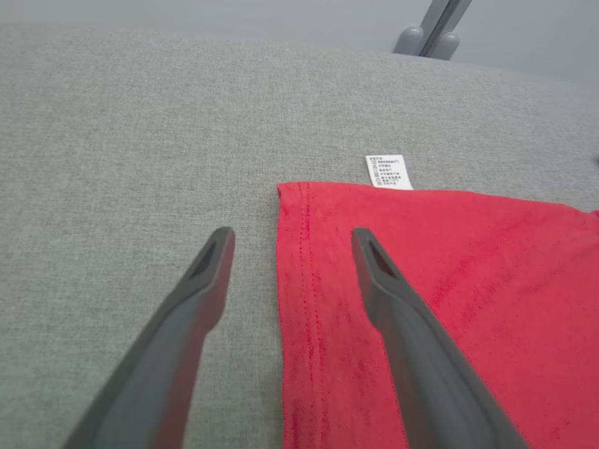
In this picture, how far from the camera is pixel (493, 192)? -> approximately 19.8 cm
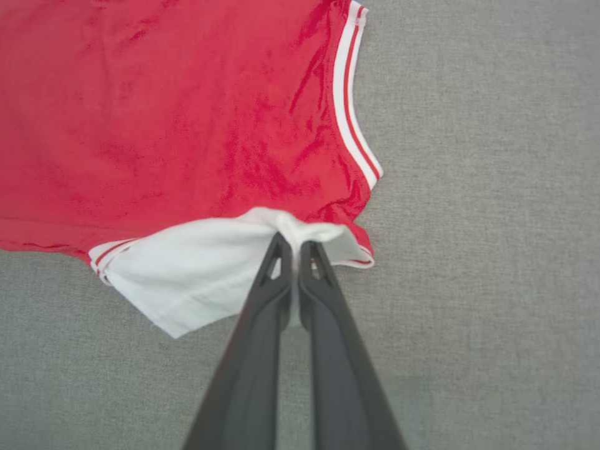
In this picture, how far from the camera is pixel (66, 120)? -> approximately 25.1 cm
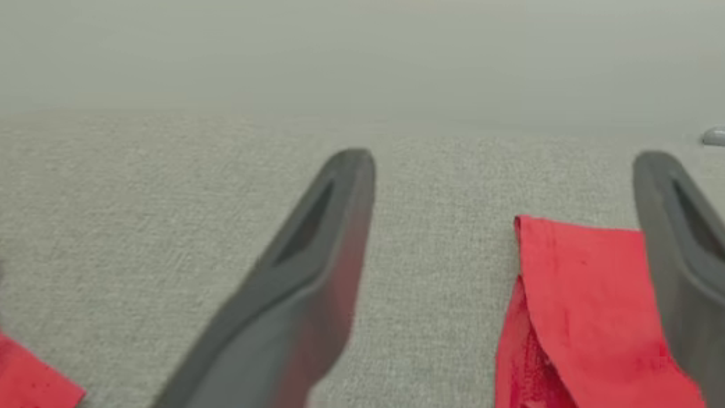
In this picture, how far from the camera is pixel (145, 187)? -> approximately 39.2 cm
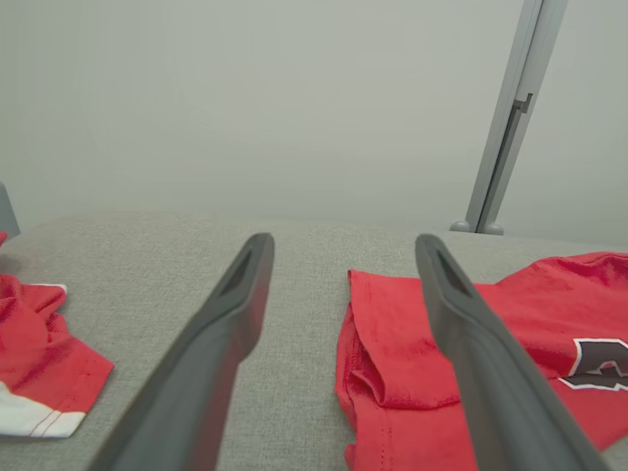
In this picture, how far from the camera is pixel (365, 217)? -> approximately 75.4 cm
